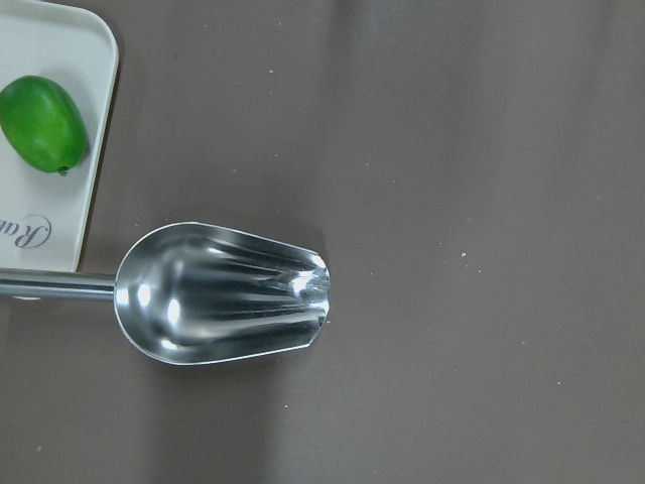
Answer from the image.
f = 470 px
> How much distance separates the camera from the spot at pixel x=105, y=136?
Depth: 35.9cm.
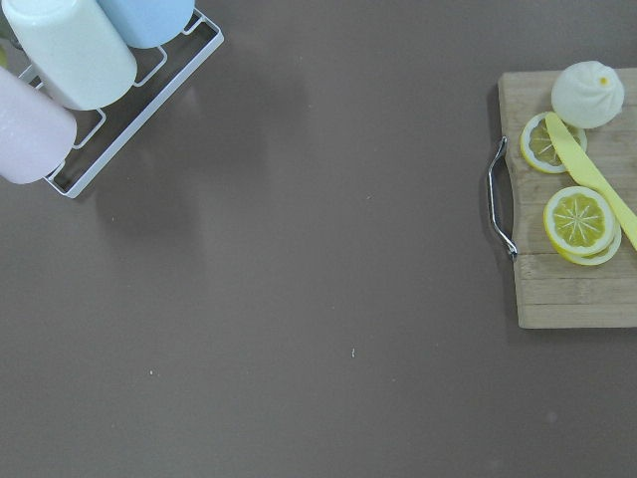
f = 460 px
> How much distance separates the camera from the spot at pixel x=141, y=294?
Depth: 43.5cm.
